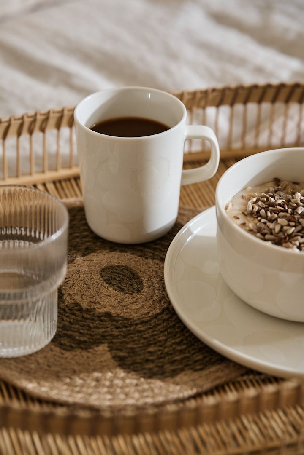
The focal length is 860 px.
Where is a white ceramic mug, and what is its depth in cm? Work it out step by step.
Pixel: (136, 163)
Endpoints: (130, 242), (141, 86)
Size in the image = √((141 - 130)² + (242 - 86)²) = 156 px
Physical size ≈ 10.9 cm
Distance from the camera = focal length × physical size / size in the image = 860 × 10.9 / 156 = 60.1 cm
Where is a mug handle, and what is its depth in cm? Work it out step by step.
Pixel: (212, 160)
Endpoints: (199, 181), (204, 126)
Size in the image = √((204 - 199)² + (181 - 126)²) = 55 px
Physical size ≈ 4.0 cm
Distance from the camera = focal length × physical size / size in the image = 860 × 4.0 / 55 = 62.5 cm
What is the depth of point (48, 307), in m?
0.534
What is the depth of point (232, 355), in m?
0.525
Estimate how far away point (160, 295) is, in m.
0.576
